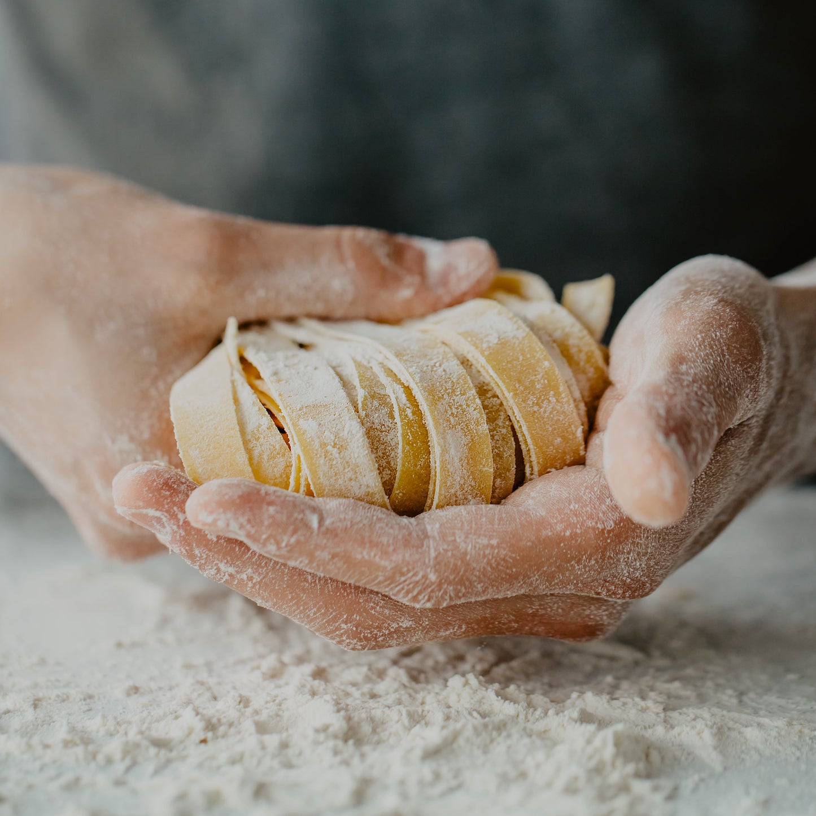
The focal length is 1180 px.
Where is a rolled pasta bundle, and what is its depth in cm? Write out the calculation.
Location: (401, 401)
Endpoints: (176, 430), (607, 374)
Span in the image = √((607 - 176)² + (430 - 374)²) = 435 px
Actual span ≈ 10.0 cm
Distance from the camera = focal length × actual span / span in the image = 1180 × 10.0 / 435 = 27.1 cm
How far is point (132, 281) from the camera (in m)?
0.318
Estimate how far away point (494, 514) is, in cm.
25.1
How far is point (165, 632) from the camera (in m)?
0.314
